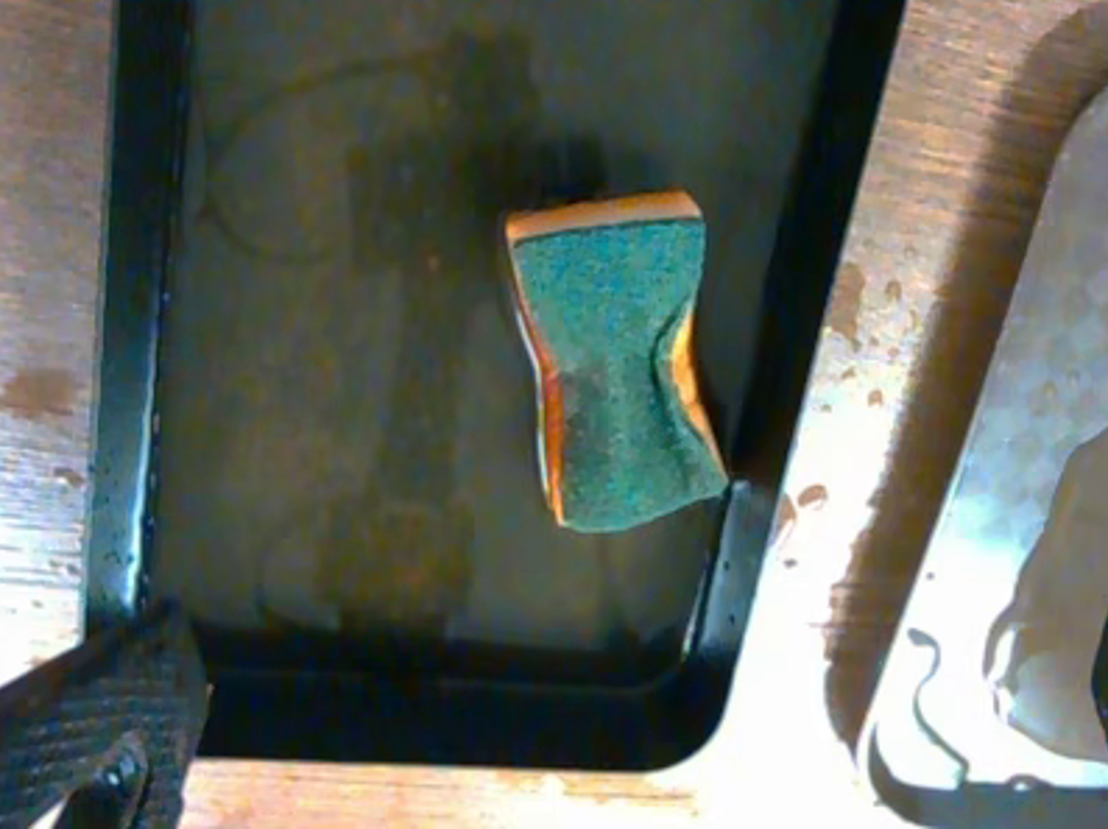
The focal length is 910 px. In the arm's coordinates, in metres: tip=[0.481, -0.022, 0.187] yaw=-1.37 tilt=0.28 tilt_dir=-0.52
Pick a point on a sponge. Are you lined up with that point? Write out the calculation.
Sponge: at (618, 361)
Going straight down, the gripper lands at: (540, 307)
Gap right in the picture ≈ 0.022 m
Gap up in the picture ≈ -0.017 m
Picture right, in the arm's axes = (cos(yaw), sin(yaw)) = (cos(-1.37), sin(-1.37)) = (0.199, -0.980)
Picture up, in the arm's axes = (-sin(yaw), cos(yaw)) = (0.980, 0.199)
Move = gap right · picture right + gap up · picture up = 0.022 · (0.199, -0.980) + (-0.017) · (0.980, 0.199) = (-0.012, -0.025) m
Target = tip + move = (0.481, -0.022) + (-0.012, -0.025) = (0.469, -0.047) m
Length of the move = √((-0.012)² + (-0.025)²) = 0.028 m
Lined up (within 0.02 m)? 0.028 ≥ 0.02, so no
